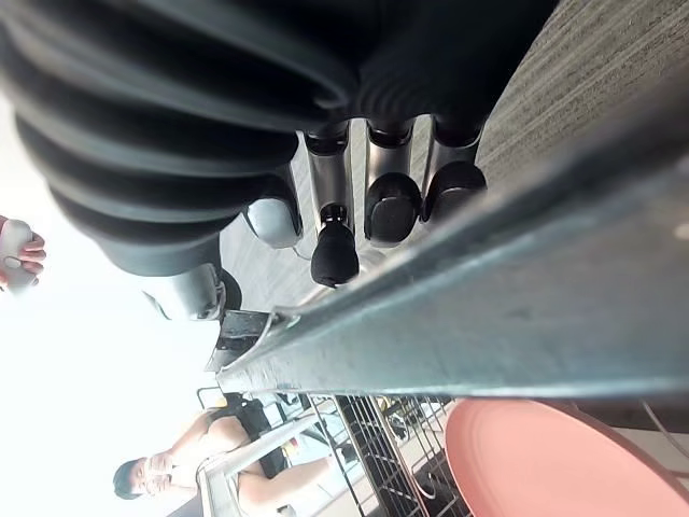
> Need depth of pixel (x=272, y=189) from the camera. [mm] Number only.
92
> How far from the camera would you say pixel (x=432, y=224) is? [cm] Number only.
12.1
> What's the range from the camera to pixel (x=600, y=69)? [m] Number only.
0.455
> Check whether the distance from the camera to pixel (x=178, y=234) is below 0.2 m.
yes
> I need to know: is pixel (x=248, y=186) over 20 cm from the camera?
no
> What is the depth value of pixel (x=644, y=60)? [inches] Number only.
16.4
